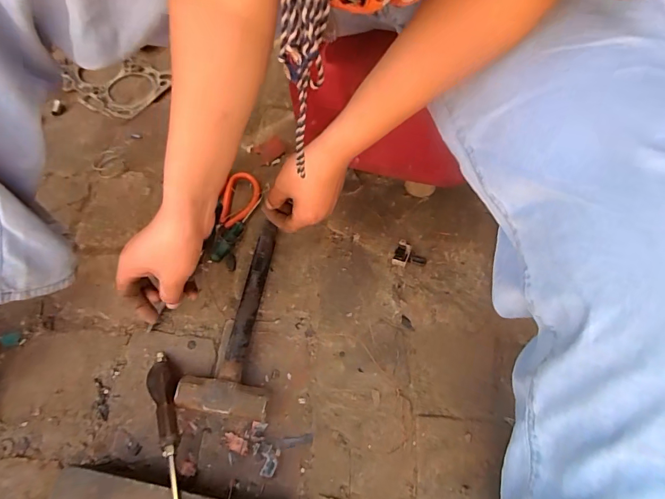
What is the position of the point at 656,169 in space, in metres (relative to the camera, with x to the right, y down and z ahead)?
(0.182, -0.045, 0.224)

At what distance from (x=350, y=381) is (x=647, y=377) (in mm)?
316

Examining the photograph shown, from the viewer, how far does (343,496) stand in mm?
424

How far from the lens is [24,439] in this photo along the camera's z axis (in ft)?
1.444

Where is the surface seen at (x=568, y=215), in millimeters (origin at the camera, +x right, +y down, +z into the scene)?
(149, -21, 253)

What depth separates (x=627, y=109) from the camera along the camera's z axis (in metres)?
0.248

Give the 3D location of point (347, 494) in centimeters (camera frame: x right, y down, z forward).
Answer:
(1.6, 26.1, 42.5)

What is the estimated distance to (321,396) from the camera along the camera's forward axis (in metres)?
0.475

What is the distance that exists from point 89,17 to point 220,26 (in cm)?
10.9

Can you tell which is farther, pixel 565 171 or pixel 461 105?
pixel 461 105

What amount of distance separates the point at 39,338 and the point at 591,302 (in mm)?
584

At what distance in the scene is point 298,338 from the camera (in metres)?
0.508

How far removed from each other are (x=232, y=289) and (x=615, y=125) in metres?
0.443

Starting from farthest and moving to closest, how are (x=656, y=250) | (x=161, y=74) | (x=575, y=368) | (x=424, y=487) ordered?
(x=161, y=74), (x=424, y=487), (x=575, y=368), (x=656, y=250)

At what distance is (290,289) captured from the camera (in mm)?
532

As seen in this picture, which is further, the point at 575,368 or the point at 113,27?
the point at 113,27

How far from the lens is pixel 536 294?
10.84 inches

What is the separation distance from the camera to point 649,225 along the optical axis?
0.216 metres

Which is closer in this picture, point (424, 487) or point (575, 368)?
point (575, 368)

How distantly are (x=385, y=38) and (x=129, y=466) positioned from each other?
1.825 feet

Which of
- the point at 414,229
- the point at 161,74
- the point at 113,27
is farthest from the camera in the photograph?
the point at 161,74

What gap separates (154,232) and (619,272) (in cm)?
34.4

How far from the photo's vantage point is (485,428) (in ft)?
1.508
